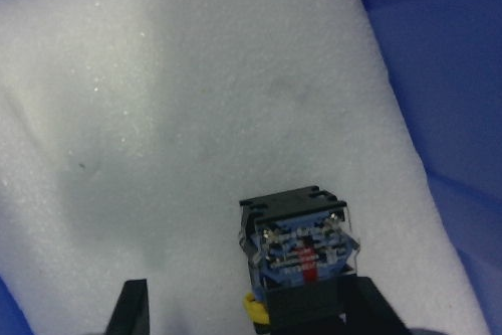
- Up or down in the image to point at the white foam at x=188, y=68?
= up
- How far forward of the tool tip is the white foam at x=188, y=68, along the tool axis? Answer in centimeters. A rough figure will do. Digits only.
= 3
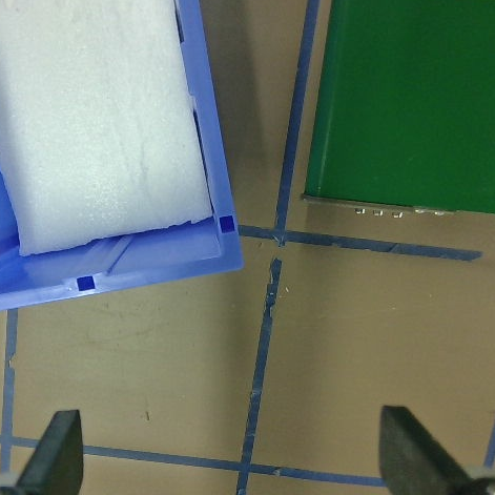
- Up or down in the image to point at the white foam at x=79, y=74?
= up
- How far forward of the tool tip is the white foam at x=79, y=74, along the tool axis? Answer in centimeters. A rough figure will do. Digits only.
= 25
